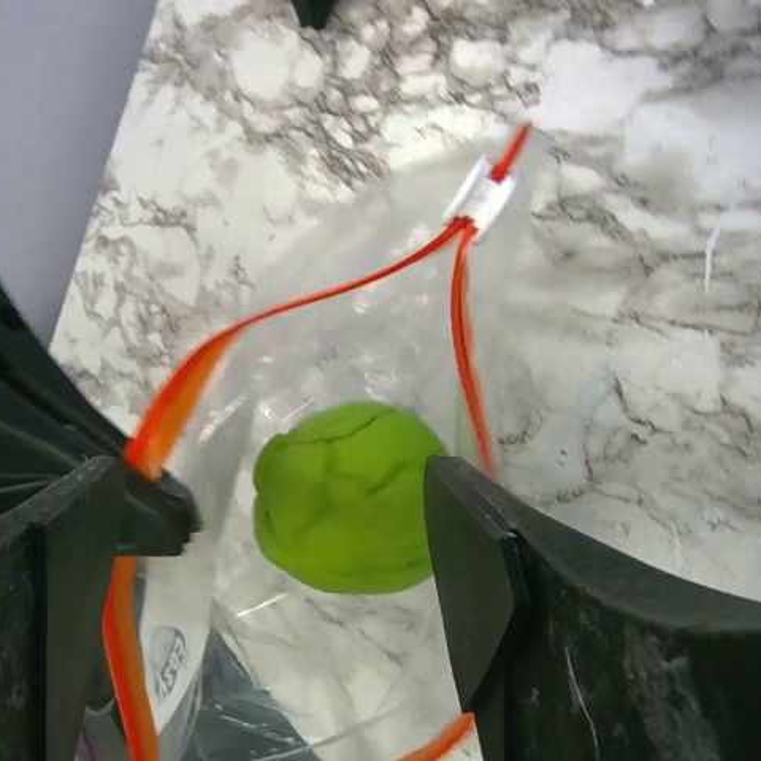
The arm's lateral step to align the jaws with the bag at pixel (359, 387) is 3.8 centimetres to the right.
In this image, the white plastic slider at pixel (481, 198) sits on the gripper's right.
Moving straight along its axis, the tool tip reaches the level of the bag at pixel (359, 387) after 15.9 centimetres.
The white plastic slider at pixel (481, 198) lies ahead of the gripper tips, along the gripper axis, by 20.2 centimetres.
